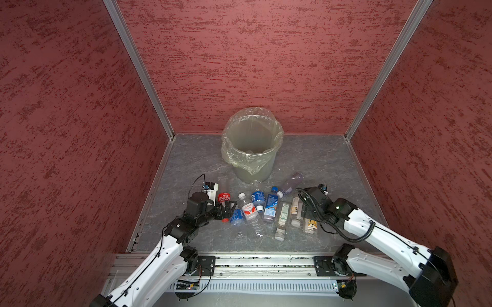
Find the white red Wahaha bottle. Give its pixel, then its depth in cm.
(249, 209), 85.2 cm
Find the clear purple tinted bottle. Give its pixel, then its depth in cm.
(296, 179), 100.7 cm
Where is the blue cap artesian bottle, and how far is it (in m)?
(272, 200), 0.878 m
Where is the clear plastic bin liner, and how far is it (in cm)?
(250, 135), 100.6 cm
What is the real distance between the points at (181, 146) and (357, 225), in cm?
102.4
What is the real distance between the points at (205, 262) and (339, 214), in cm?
56.4
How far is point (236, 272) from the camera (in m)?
0.748
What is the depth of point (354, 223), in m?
0.519
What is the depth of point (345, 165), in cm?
108.8
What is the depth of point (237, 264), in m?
0.774
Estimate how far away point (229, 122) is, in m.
0.883
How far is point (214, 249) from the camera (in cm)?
80.3
